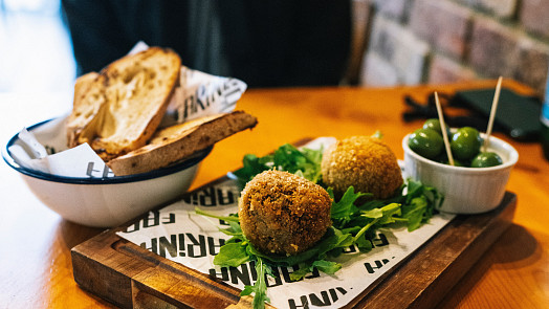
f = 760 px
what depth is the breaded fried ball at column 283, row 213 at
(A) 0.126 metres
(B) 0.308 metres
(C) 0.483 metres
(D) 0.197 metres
C
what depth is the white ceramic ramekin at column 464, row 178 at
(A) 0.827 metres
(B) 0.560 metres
B
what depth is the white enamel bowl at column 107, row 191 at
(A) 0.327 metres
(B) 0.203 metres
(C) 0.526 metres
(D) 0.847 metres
C
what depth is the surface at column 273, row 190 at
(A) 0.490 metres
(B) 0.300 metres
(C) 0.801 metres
A
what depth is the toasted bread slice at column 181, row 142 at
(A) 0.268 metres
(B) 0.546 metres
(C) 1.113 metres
B
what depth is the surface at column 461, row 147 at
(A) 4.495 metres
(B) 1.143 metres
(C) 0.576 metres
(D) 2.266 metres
C
